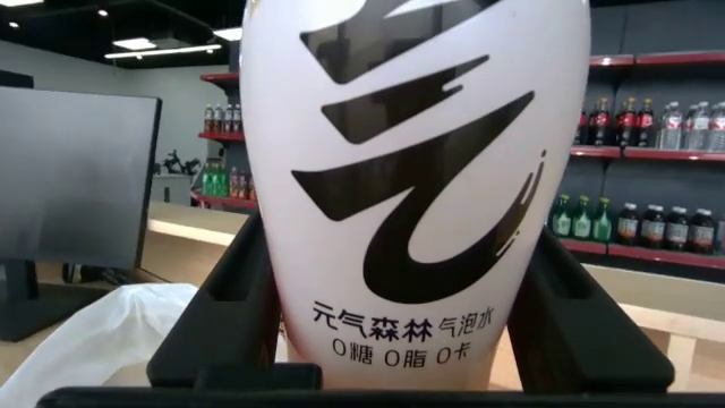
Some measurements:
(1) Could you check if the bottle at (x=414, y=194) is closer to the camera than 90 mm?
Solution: Yes.
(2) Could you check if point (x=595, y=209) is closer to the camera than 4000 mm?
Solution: Yes.
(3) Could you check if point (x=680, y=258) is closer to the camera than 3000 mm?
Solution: Yes.
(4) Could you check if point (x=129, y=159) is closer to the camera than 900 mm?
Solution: Yes.
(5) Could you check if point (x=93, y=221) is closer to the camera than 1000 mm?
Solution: Yes.
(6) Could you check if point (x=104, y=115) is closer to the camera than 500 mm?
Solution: No.
